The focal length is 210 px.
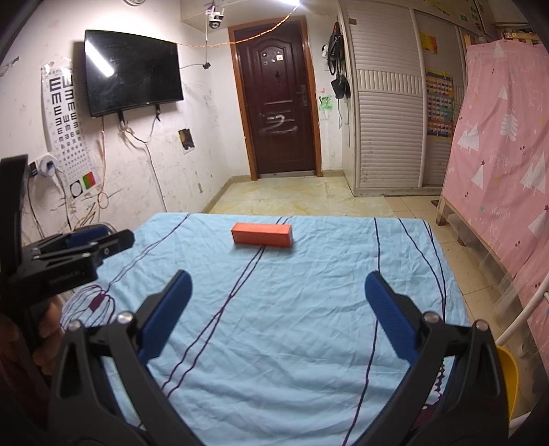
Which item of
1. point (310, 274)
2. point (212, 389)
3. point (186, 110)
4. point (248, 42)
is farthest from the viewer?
point (248, 42)

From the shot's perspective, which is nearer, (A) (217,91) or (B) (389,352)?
(B) (389,352)

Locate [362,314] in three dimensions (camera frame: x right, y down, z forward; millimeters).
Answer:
(88, 103, 191)

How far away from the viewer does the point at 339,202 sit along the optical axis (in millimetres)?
1946

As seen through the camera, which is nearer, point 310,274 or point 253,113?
point 310,274

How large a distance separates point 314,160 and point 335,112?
0.663 m

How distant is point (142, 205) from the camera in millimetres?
1167

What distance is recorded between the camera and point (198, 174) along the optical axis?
6.308 feet

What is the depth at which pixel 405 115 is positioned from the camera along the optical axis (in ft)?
4.965

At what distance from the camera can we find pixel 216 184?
2310 mm

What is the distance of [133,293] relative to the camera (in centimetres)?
23.9

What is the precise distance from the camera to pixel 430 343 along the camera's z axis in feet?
0.164

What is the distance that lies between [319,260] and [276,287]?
2.77 inches

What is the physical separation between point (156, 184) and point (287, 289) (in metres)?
1.421

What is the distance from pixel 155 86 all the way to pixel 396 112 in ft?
6.506

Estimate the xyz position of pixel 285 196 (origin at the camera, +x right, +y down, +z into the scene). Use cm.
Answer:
(7.7, -20.9, 219.9)

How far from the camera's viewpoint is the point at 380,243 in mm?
278

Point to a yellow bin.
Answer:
(507,384)
